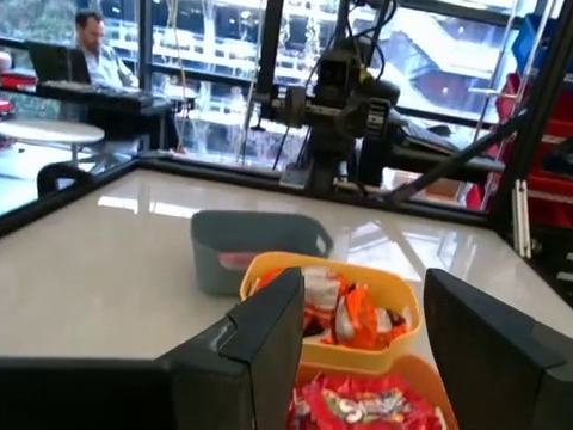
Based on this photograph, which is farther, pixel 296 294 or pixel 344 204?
pixel 344 204

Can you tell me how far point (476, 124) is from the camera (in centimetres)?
315.5

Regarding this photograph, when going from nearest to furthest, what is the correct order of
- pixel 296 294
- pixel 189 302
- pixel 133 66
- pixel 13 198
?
1. pixel 296 294
2. pixel 189 302
3. pixel 13 198
4. pixel 133 66

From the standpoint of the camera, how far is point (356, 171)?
3.430 feet

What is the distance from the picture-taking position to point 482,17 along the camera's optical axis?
2872 mm

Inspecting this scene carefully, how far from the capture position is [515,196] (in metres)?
0.701

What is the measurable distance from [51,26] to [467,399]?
3.906m

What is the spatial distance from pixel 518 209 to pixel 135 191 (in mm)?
679

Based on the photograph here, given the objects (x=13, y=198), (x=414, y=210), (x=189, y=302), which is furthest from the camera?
(x=13, y=198)

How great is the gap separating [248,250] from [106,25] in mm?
3378

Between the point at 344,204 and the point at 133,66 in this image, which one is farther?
the point at 133,66

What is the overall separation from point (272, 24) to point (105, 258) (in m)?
0.698

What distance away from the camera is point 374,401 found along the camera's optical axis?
8.54 inches

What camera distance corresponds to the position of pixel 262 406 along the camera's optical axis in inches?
2.54

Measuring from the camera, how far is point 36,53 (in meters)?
2.342

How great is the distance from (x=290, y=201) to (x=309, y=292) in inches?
15.52

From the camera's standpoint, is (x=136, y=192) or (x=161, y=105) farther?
(x=161, y=105)

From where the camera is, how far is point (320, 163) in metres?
0.748

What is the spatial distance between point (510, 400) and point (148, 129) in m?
2.420

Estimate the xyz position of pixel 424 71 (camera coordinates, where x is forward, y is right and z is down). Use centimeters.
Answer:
(308.1, 113.0, -117.7)

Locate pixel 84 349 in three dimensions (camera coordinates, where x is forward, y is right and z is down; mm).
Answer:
(320, -161, 108)

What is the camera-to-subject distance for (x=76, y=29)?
3.067 metres

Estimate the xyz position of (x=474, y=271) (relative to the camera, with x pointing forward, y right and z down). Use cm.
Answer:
(55.5, 28.1, 8.5)
